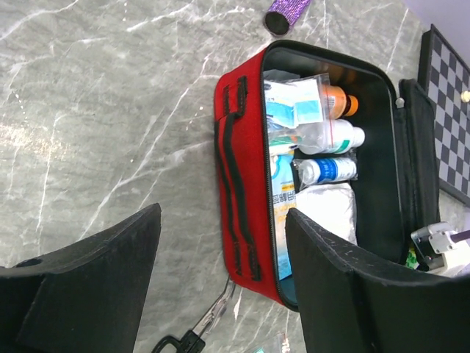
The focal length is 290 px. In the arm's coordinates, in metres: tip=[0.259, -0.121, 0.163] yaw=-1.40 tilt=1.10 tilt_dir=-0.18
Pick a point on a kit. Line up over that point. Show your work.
Kit: pixel (395, 187)
Where the gripper would land: (139, 209)
Gap right in the image ≈ 0.300 m
Gap up in the image ≈ 0.032 m
Image right, in the arm's axes = (cos(yaw), sin(yaw)) = (cos(-1.40), sin(-1.40)) = (0.170, -0.985)
Image up, in the arm's axes = (-sin(yaw), cos(yaw)) = (0.985, 0.170)
Move = gap right × image right + gap up × image up = 0.300 × (0.170, -0.985) + 0.032 × (0.985, 0.170) = (0.083, -0.290) m
New position = tip + move = (0.259, -0.121) + (0.083, -0.290) = (0.342, -0.411) m
Length of the move = √(0.083² + (-0.290)²) = 0.302 m
Lined up to begin with (within 0.02 m)? 0.302 ≥ 0.02, so no
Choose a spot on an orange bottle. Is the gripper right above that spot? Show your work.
Orange bottle: pixel (341, 103)
Where the gripper would land: (139, 209)
Gap right in the image ≈ 0.230 m
Gap up in the image ≈ 0.137 m
Image right, in the arm's axes = (cos(yaw), sin(yaw)) = (cos(-1.40), sin(-1.40)) = (0.170, -0.985)
Image up, in the arm's axes = (-sin(yaw), cos(yaw)) = (0.985, 0.170)
Move = gap right × image right + gap up × image up = 0.230 × (0.170, -0.985) + 0.137 × (0.985, 0.170) = (0.174, -0.203) m
New position = tip + move = (0.259, -0.121) + (0.174, -0.203) = (0.433, -0.324) m
Length of the move = √(0.174² + (-0.203)²) = 0.267 m
Lined up (within 0.02 m)? 0.267 ≥ 0.02, so no
